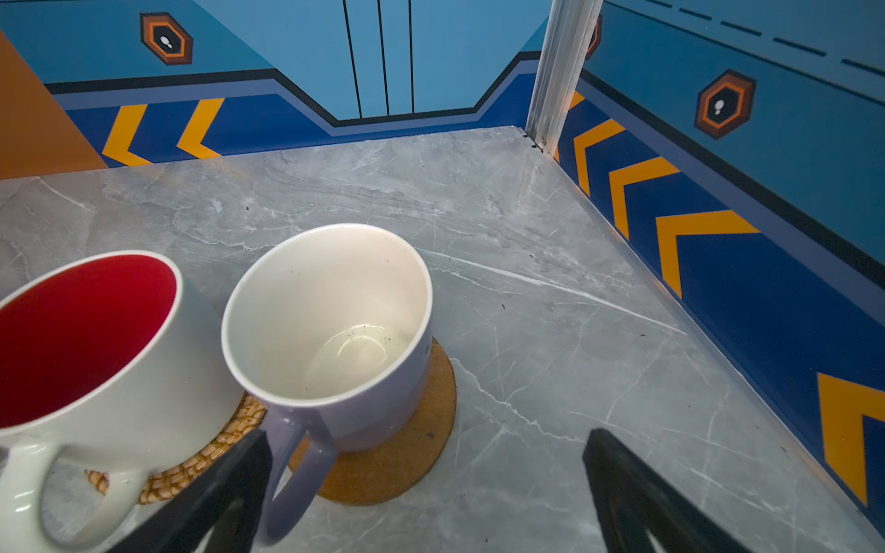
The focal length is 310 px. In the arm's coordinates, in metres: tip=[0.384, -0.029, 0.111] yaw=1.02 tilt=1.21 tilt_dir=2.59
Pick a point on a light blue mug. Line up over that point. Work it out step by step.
Light blue mug: at (327, 338)
Spot straight below the gripper: (427, 500)
Offset right in the image: about -0.059 m
Offset up in the image: about 0.069 m
Image right, in the arm's axes = (cos(yaw), sin(yaw)) = (cos(1.02), sin(1.02)) = (0.523, 0.852)
Image up, in the arm's axes = (-sin(yaw), cos(yaw)) = (-0.852, 0.523)
Move = offset right * image right + offset up * image up = -0.059 * (0.523, 0.852) + 0.069 * (-0.852, 0.523) = (-0.090, -0.014) m
Goal = tip + move = (0.384, -0.029) + (-0.090, -0.014) = (0.294, -0.043) m
Length of the move = sqrt((-0.090)^2 + (-0.014)^2) = 0.091 m
Lined up already (within 0.02 m)? 0.091 >= 0.02, so no
